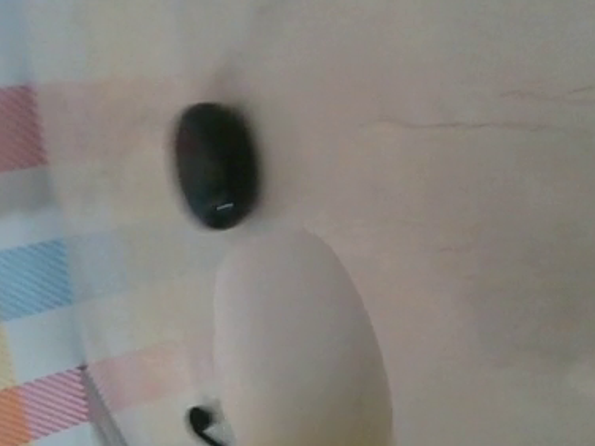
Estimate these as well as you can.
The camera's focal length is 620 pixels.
how much farther is the spot at pixel (38, 329) compared to the spot at pixel (190, 136)
Use metres. -> 0.514
how much farther is the spot at pixel (38, 332) compared to the spot at pixel (174, 83)
Use metres. -> 0.460
how much farther is the spot at pixel (138, 86) compared to the spot at pixel (192, 130)
Use metres. -> 0.104
Is the spot at pixel (492, 396) out past 0.06 meters from the camera? Write 1 for yes and 0 for no. -> 1
how far is it the spot at pixel (138, 86) to the spot at pixel (38, 329)
Use metres. -> 0.513
I'd like to know the distance between the spot at pixel (174, 83) and the spot at pixel (190, 136). Use metres. -> 0.066
